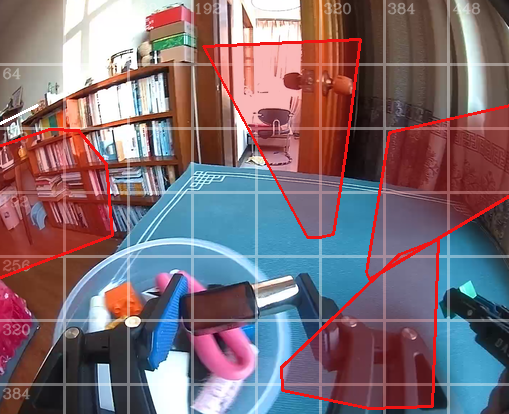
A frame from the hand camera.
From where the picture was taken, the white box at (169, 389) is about 10.8 centimeters away.
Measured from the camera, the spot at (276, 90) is 380.7 centimeters away.
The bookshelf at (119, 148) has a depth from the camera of 109.9 centimeters.
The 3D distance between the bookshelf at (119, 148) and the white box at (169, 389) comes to 132.4 centimeters.
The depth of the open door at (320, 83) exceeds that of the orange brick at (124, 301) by 29.1 centimeters.
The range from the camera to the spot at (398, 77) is 47.4 centimeters.
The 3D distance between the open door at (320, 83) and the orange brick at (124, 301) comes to 56.6 centimeters.
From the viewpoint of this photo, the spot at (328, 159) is 68.8 centimeters away.
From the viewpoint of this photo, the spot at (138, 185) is 122.7 centimeters away.
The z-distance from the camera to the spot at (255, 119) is 285.5 centimeters.
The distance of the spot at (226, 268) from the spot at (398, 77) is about 69.4 centimeters.
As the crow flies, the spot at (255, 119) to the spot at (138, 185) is 207.0 centimeters.
